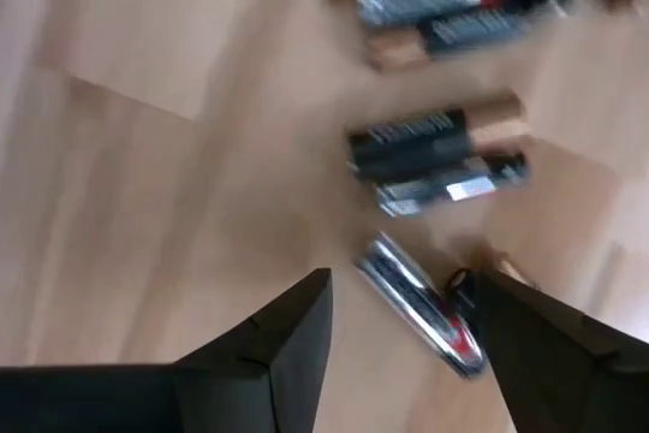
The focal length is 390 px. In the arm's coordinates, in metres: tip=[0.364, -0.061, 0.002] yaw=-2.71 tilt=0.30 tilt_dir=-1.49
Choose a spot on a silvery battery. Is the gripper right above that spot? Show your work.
Silvery battery: at (396, 276)
Where the gripper would land: (408, 282)
Error right in the picture ≈ -0.003 m
Error up in the picture ≈ 0.003 m
Picture right, in the arm's axes = (cos(yaw), sin(yaw)) = (cos(-2.71), sin(-2.71)) = (-0.908, -0.418)
Picture up, in the arm's axes = (-sin(yaw), cos(yaw)) = (0.418, -0.908)
Move = error right × picture right + error up × picture up = -0.003 × (-0.908, -0.418) + 0.003 × (0.418, -0.908) = (0.004, -0.001) m
New position = tip + move = (0.364, -0.061) + (0.004, -0.001) = (0.368, -0.062) m
Distance to move = √(0.004² + (-0.001)²) = 0.004 m
Lined up (within 0.02 m)? 0.004 < 0.02, so yes
